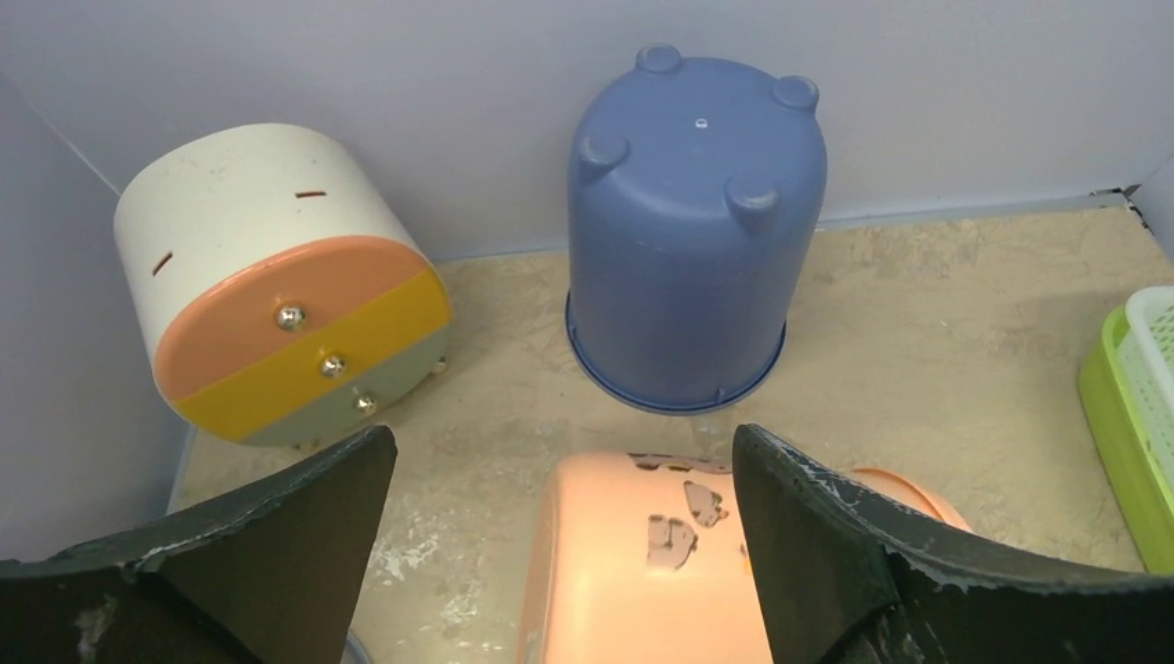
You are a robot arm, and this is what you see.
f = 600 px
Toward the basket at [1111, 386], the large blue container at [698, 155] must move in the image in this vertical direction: down.
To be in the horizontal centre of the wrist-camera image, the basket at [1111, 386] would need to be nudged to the left.
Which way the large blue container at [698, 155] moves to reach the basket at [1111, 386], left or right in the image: right.
